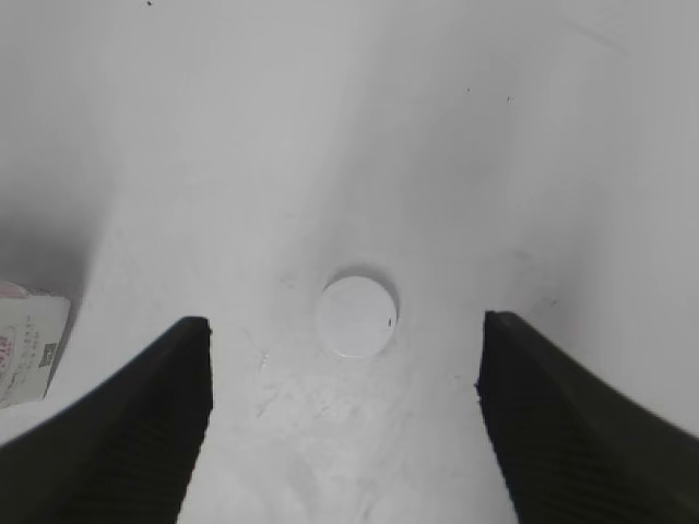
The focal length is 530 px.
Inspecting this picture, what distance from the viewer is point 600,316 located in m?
0.244

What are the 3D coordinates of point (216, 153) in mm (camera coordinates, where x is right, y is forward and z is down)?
(-66, 264, -44)

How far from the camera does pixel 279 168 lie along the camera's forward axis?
0.261 m

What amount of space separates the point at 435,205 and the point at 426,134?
0.034 m

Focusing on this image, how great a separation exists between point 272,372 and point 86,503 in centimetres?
18.9

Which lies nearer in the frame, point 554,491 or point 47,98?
point 554,491

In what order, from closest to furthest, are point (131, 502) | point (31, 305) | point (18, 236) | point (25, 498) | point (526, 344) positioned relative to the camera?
1. point (25, 498)
2. point (131, 502)
3. point (526, 344)
4. point (31, 305)
5. point (18, 236)

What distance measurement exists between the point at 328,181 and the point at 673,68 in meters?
0.168

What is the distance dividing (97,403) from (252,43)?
0.222m

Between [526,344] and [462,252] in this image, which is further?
[462,252]

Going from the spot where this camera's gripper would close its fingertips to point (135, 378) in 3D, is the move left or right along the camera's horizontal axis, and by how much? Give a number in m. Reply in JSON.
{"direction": "left", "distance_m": 0.035}

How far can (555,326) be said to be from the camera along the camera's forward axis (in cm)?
24.5

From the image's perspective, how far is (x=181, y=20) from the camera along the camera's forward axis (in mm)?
271

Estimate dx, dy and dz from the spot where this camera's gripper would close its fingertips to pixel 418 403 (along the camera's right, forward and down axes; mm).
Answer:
(32, 126, 49)

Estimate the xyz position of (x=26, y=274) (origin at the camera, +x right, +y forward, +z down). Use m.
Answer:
(-0.160, 0.267, 0.016)

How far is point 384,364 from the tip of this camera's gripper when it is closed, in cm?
13.3

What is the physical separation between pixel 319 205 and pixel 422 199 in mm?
49

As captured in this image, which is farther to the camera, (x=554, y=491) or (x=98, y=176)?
(x=98, y=176)

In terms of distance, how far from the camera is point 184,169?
26.5 cm

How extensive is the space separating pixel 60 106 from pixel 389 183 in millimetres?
170

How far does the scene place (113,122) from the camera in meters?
0.269

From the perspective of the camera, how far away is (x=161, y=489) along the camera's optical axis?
0.092 meters

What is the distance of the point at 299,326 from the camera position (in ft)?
0.833

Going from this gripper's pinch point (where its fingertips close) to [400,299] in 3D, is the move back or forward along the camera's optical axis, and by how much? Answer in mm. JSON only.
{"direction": "forward", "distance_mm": 130}

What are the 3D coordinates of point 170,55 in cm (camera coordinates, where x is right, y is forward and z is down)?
(-9.1, 27.0, -9.4)

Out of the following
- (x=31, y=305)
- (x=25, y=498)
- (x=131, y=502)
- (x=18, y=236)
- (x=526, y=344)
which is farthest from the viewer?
(x=18, y=236)

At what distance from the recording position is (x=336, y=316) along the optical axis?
25.1 centimetres
